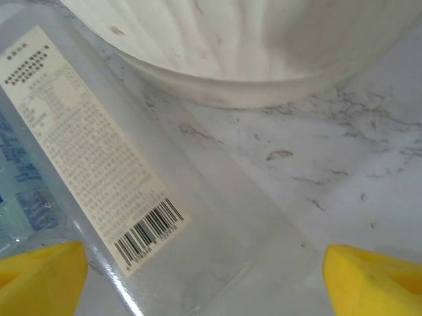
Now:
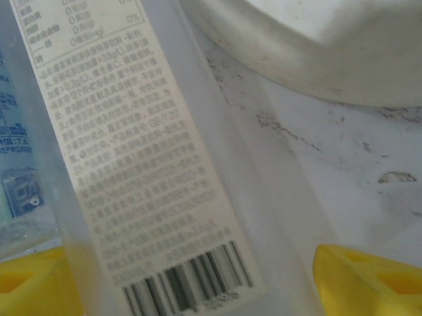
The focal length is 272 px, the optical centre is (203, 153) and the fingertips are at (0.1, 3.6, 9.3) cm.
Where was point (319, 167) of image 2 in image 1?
[225, 155]
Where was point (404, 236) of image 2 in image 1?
[287, 195]
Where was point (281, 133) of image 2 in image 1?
[196, 136]
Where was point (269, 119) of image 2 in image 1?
[188, 127]
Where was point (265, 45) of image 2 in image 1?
[164, 80]
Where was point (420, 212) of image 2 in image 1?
[298, 177]
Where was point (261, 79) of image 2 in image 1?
[181, 101]
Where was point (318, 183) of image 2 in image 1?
[225, 167]
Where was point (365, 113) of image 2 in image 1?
[253, 114]
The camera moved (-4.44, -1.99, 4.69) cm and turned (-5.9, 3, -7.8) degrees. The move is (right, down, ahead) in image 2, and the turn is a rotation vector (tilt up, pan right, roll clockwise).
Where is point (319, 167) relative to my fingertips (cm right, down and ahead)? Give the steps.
In image 1: (225, 155)
Lens distortion: small
Corrected for the turn = (225, 155) rotated by (5.9, -3, 7.8) degrees = (212, 129)
Shift in x = 212 - 319 = -107 px
Pixels from centre = 212 - 203 = 9 px
Depth = (focal length * move right - pixels from centre * move ahead) / shift = (272 * (-4.44) - 9 * 4.69) / (-107) = (-1207.68 - 42.21) / (-107) = -1249.89 / (-107) = 11.7 cm
Right of the camera = (x - centre x) * depth / focal length = (319 - 203) * 11.7 / 272 = 5.0 cm
Down from the camera = (y - centre y) * depth / focal length = (167 - 153) * 11.7 / 272 = 0.6 cm
Offset = (right, down, depth) - fingertips = (5.0, 0.6, 11.7) - (0.1, 3.6, 9.3) = (4.9, -3.0, 2.4) cm
Is that point where the fingertips would close? no
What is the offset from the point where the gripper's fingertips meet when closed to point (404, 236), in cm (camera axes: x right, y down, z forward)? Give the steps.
In image 1: (287, 195)
Lens distortion: small
Corrected for the turn = (287, 195) rotated by (5.9, -3, 7.8) degrees = (266, 176)
Shift in x = 266 - 404 = -138 px
Pixels from centre = 266 - 203 = 63 px
Depth = (focal length * move right - pixels from centre * move ahead) / shift = (272 * (-4.44) - 63 * 4.69) / (-138) = (-1207.68 - 295.47) / (-138) = -1503.15 / (-138) = 10.9 cm
Right of the camera: about 8.2 cm
Down from the camera: about 3.4 cm
Offset = (right, down, depth) - fingertips = (8.2, 3.4, 10.9) - (0.1, 3.6, 9.3) = (8.1, -0.2, 1.6) cm
Is that point where the fingertips would close? no
